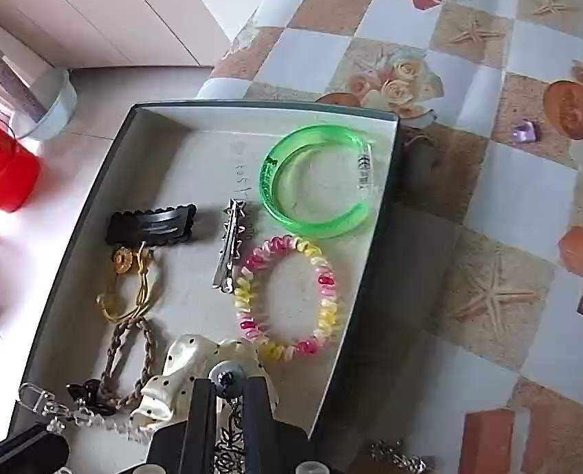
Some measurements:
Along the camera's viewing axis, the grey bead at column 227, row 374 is 5.0 inches out.
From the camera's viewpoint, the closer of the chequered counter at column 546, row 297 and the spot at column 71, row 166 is the chequered counter at column 546, row 297.
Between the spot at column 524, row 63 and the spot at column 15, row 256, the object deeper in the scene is the spot at column 15, row 256.
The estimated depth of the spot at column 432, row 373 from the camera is 8.2 inches.
